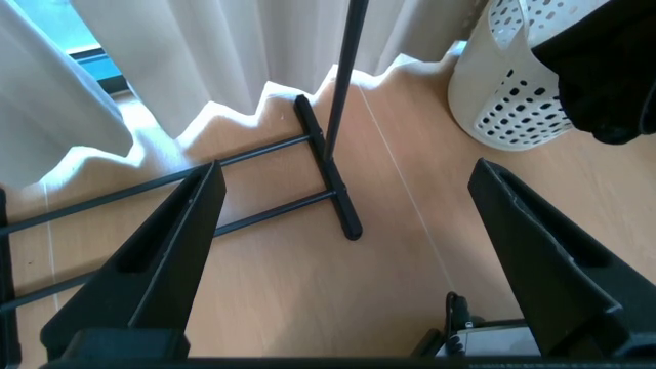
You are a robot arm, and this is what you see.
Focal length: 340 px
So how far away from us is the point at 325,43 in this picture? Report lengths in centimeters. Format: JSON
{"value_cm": 75.1}

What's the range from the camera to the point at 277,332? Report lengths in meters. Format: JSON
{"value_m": 0.717}

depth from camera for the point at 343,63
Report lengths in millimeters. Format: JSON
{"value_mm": 494}

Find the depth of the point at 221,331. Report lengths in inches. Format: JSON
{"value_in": 27.9}

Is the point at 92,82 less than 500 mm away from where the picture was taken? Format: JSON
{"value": false}

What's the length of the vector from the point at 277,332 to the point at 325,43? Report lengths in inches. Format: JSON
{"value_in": 25.3}

